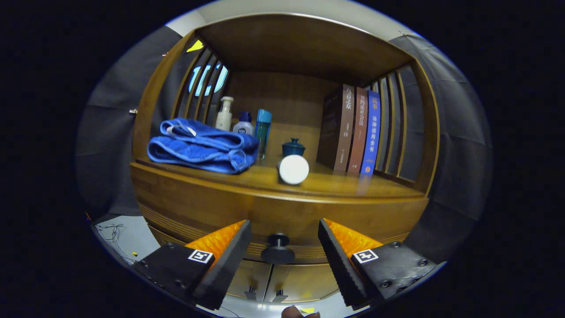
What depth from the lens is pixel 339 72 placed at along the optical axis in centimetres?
36.9

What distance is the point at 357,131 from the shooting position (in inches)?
13.10

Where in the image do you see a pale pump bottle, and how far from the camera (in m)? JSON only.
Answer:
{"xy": [224, 114], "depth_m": 0.346}

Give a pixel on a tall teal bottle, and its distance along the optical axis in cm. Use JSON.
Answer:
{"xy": [263, 132], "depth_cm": 35.4}

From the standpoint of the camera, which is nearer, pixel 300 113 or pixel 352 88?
pixel 352 88

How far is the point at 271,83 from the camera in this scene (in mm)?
449

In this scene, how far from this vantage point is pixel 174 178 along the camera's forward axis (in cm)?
13.5

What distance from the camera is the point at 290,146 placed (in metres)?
0.382

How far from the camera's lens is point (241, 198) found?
0.453ft

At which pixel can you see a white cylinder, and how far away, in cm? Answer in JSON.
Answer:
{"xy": [293, 169], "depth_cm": 17.6}

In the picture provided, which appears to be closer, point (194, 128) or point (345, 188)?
point (345, 188)

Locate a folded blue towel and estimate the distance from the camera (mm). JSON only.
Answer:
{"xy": [201, 145], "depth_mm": 179}

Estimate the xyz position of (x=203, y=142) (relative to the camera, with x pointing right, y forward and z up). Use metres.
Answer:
(-0.118, 0.180, 0.036)

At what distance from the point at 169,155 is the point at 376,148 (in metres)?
0.455

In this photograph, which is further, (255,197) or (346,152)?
(346,152)

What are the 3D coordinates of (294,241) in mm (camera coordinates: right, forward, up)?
(10, 146, -103)

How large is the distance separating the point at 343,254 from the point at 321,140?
17.42 inches

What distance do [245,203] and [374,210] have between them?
0.150m

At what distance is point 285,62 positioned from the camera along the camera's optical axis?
1.180ft

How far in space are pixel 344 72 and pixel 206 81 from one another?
0.438 m

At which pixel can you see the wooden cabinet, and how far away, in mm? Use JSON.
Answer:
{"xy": [282, 207], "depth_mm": 140}

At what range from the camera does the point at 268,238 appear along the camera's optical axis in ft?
0.466

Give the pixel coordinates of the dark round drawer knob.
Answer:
(277,249)
